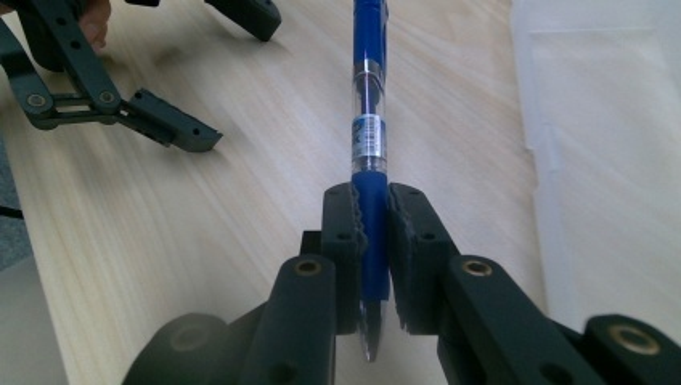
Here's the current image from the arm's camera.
> Are the camera and the blue pen at <367, 121> less than 8 centimetres apart? (yes/no)
No.
> Estimate depth: the spot at pixel <281, 53>. Tell me briefly.
Close to 20.5 centimetres.
> Which lies at a shorter distance from the camera: the spot at pixel <537, 268> or the spot at pixel <611, 42>? Answer in a sentence.
Pretty sure it's the spot at pixel <537, 268>.
> Let me know the depth of the spot at pixel <341, 153>. Tell me briefly.
About 16.9 centimetres from the camera.
> Range to the spot at pixel <556, 241>? Tell me briefly.
13.8 centimetres or so.
